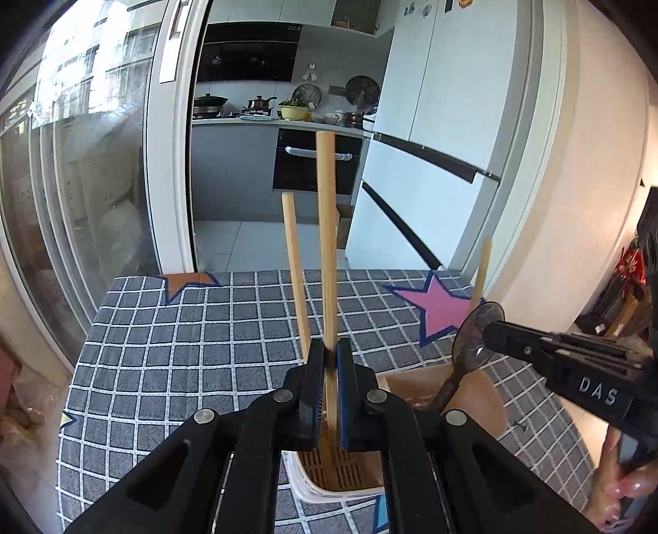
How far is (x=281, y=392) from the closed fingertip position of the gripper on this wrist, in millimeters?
53

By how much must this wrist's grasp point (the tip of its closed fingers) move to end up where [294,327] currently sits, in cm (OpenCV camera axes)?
(-5.4, 3.3, 23.4)

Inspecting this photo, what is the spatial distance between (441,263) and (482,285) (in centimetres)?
52.5

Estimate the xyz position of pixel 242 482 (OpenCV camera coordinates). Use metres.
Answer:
(-0.021, 0.046, 0.042)

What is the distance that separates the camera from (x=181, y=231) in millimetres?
368

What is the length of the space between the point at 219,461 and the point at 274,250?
5.206 ft

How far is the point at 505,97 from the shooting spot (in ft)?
1.171

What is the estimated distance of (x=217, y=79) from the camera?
144.9cm

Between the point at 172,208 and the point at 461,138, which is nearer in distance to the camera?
the point at 172,208

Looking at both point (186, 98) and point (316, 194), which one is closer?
point (186, 98)

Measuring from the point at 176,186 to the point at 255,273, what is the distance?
0.211 meters

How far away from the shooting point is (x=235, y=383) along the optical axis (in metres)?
0.272

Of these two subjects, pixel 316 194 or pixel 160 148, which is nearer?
pixel 160 148

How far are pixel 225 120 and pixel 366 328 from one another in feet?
5.527

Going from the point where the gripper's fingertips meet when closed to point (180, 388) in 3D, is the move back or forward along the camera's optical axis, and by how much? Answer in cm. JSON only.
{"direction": "forward", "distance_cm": 11.5}

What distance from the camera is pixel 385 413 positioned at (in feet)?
0.227

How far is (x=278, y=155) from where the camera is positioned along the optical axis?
1579 mm

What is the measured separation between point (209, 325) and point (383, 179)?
97.5cm

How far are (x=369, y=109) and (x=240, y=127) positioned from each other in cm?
118.8

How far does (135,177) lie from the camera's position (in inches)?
12.63

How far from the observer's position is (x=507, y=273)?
0.470m

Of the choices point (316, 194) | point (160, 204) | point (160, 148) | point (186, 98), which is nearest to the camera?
point (186, 98)

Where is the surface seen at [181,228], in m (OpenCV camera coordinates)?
(-0.252, -0.088, 0.364)

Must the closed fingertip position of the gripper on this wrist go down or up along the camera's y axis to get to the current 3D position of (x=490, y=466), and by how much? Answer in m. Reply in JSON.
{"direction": "down", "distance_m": 0.016}

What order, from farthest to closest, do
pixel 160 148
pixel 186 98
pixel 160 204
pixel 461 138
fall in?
1. pixel 461 138
2. pixel 160 204
3. pixel 160 148
4. pixel 186 98

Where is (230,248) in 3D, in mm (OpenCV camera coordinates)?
(-646, -206, 1513)

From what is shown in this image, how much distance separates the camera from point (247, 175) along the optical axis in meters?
1.617
